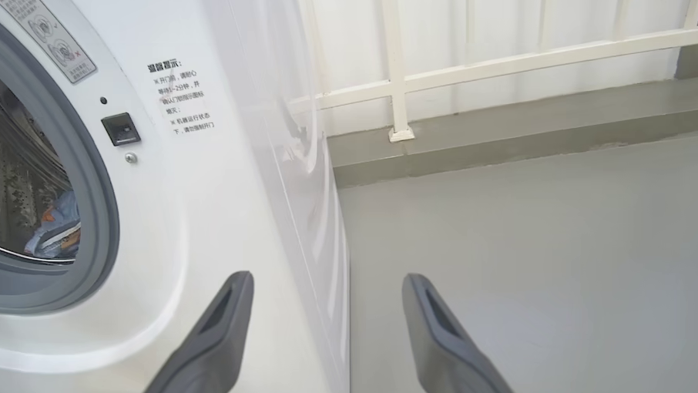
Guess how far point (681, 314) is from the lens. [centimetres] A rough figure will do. 55
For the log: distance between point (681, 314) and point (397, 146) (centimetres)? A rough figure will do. 71
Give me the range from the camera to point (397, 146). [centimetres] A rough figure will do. 110
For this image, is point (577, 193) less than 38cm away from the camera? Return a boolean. false
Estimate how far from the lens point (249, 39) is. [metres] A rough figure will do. 0.27
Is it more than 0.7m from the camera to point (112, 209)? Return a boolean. false
